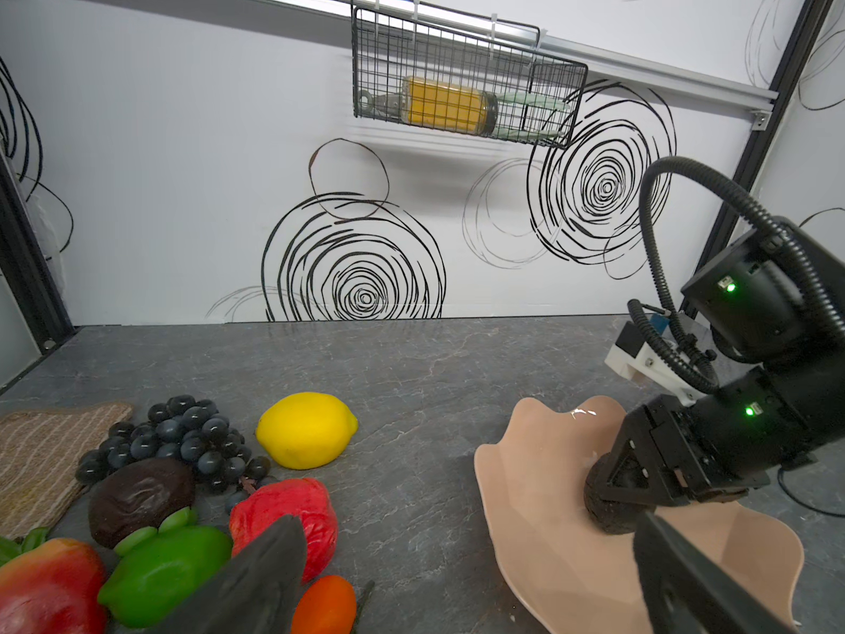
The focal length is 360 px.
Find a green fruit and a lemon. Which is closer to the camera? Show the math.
Green fruit: at (176, 559), depth: about 23.4 cm
Lemon: at (308, 425), depth: about 33.5 cm
Comparison: 23.4 < 33.5
Closer: green fruit
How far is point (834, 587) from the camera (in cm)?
31.9
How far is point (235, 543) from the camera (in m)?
0.238
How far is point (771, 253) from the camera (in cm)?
20.6
